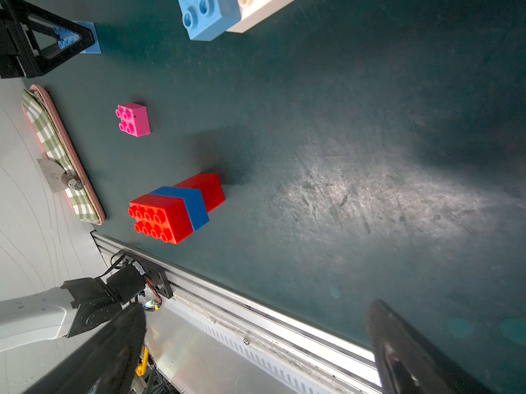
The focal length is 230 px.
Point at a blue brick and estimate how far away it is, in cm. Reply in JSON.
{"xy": [208, 6], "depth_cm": 13.3}
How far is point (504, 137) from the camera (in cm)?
11.2
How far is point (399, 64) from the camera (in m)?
0.126
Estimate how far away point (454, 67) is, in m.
0.113
